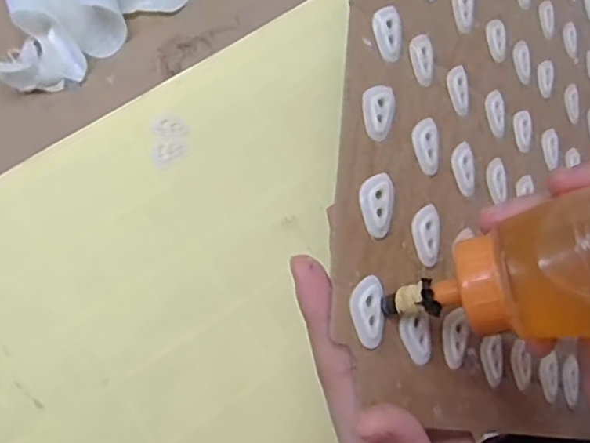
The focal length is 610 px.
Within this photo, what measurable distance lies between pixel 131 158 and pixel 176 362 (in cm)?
14.1

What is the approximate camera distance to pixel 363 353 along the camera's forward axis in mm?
221

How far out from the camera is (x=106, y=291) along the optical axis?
0.41 metres

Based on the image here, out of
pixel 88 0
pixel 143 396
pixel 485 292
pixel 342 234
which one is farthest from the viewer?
pixel 88 0

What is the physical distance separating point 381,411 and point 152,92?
308 millimetres

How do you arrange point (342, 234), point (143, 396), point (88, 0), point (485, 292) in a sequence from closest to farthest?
point (485, 292), point (342, 234), point (143, 396), point (88, 0)

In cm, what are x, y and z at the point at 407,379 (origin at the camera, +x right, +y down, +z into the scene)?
(4.4, 6.0, 23.3)

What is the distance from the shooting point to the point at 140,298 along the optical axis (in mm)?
408

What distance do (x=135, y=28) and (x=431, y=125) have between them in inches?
10.63

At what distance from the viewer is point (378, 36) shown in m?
0.26

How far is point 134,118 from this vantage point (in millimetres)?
437

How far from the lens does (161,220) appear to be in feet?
1.38

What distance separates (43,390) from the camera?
15.49 inches

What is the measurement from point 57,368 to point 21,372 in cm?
2.2

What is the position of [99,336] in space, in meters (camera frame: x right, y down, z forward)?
(-0.122, 0.073, 0.401)

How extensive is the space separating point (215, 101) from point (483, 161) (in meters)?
0.21

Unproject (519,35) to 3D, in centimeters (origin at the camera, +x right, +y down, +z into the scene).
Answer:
(12.8, -10.6, 34.0)

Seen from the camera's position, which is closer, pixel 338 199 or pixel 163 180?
pixel 338 199

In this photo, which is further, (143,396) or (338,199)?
(143,396)

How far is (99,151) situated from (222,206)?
93 mm

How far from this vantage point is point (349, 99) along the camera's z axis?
0.792ft

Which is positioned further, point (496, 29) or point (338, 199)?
point (496, 29)

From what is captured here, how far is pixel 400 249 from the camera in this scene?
0.24 metres
